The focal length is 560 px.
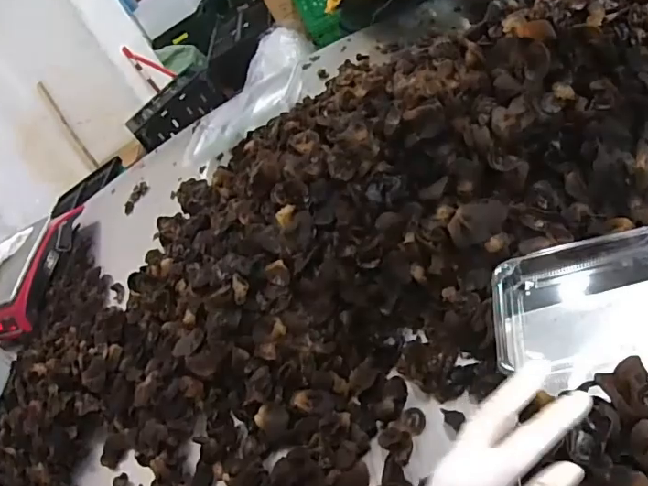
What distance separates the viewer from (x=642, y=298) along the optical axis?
38.9 cm

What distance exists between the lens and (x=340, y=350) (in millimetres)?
631

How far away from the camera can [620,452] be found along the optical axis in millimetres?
303

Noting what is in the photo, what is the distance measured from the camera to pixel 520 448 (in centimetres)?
27.4

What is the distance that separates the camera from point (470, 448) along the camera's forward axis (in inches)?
11.46

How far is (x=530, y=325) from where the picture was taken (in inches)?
17.37
